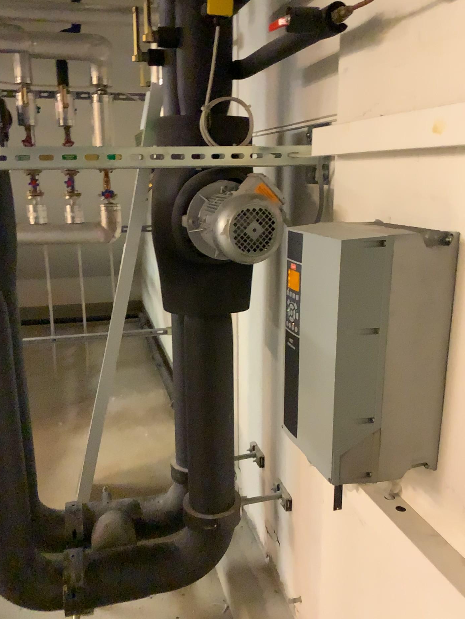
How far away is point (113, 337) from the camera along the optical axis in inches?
92.4

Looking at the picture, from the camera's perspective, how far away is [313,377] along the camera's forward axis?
930 millimetres

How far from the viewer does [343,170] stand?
3.76 ft

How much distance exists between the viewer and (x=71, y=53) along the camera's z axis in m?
2.65

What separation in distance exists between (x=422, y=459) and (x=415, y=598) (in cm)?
30

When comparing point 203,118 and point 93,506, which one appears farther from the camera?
point 93,506

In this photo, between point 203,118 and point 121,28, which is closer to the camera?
point 203,118

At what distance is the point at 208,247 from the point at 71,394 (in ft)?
9.85

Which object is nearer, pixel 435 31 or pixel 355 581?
pixel 435 31

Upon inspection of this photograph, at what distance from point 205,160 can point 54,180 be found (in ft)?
11.3

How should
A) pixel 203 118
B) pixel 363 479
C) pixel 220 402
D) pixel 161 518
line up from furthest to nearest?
1. pixel 161 518
2. pixel 220 402
3. pixel 203 118
4. pixel 363 479

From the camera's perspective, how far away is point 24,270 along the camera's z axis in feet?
12.7

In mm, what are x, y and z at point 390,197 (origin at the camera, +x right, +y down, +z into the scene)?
(296, -209, 995)

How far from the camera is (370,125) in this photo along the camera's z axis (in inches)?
37.1

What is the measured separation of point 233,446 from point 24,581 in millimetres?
908

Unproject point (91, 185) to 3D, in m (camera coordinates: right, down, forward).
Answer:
(-1.22, -1.08, 4.59)

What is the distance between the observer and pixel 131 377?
13.9ft

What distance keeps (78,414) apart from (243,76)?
2.79m

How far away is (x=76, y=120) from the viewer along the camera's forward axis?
366cm

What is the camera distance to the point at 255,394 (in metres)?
2.08

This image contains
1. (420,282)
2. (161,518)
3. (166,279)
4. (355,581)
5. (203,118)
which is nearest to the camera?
(420,282)

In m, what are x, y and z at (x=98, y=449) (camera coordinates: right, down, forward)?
(-0.78, 0.82, 3.11)

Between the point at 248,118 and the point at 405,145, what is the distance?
1096 mm
